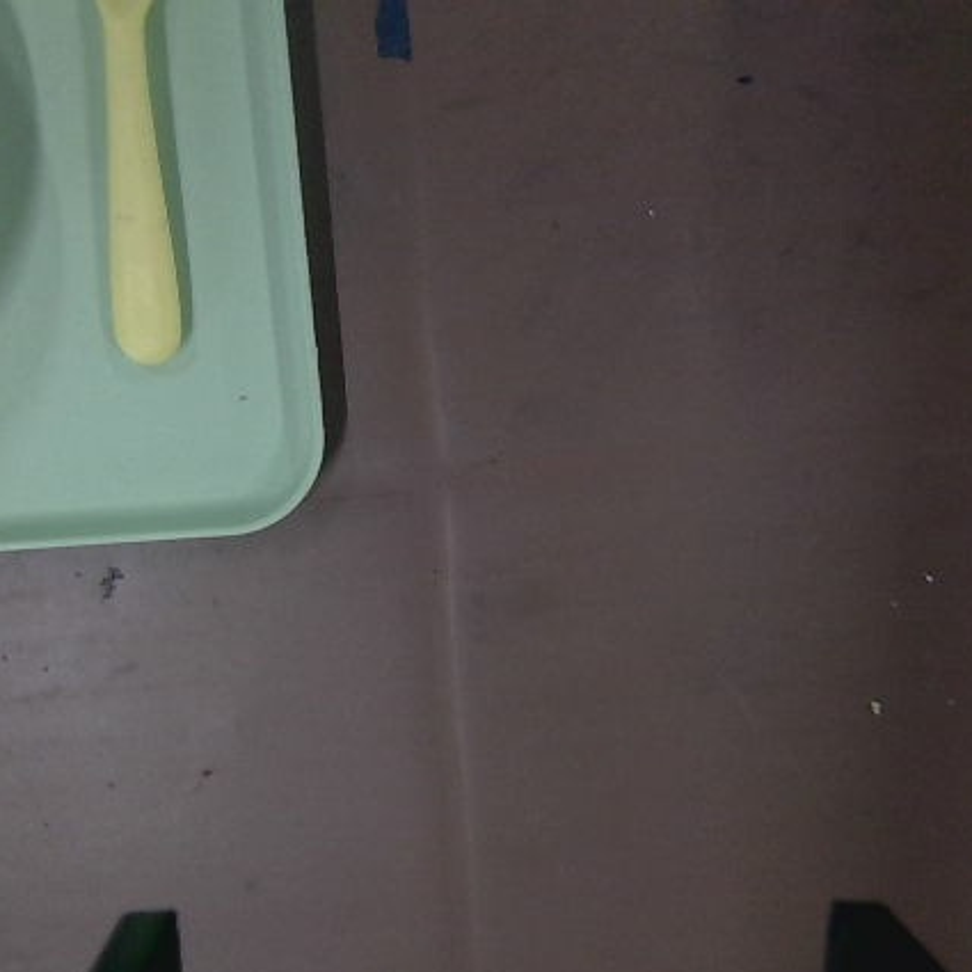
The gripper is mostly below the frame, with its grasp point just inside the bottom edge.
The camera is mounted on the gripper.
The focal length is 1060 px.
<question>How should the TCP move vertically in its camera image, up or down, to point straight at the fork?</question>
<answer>up</answer>
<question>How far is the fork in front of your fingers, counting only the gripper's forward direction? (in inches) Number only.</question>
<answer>7.6</answer>
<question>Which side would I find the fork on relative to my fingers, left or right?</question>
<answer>left</answer>
